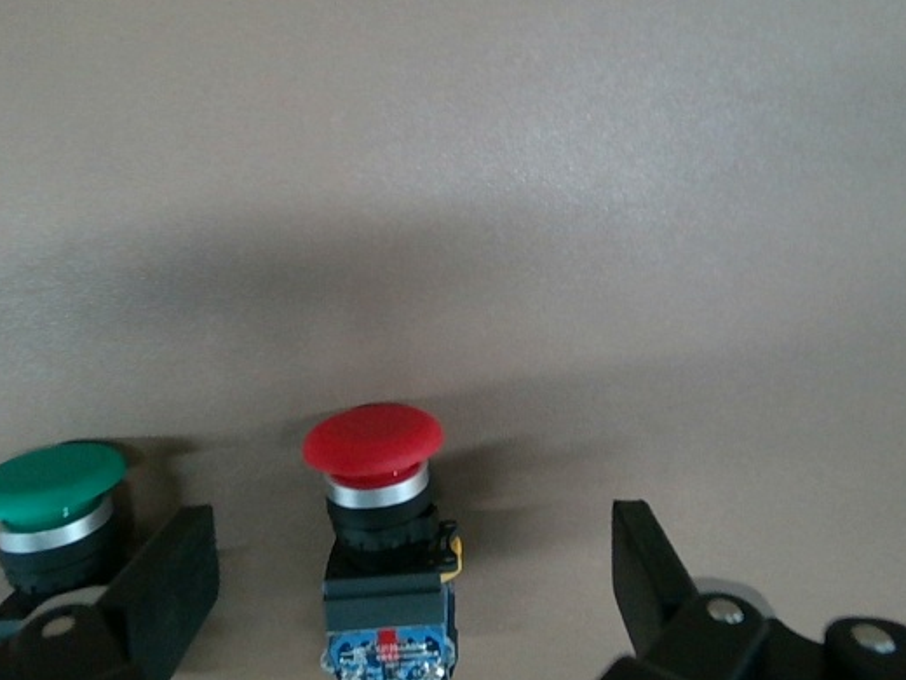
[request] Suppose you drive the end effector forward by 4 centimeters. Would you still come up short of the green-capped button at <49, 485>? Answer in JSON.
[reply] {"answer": false}
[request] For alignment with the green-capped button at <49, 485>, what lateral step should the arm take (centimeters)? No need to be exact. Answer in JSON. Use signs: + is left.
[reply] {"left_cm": 10}
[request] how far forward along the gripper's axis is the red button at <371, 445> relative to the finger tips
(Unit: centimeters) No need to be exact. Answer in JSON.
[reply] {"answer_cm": 2}
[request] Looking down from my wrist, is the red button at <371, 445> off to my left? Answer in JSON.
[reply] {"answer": true}
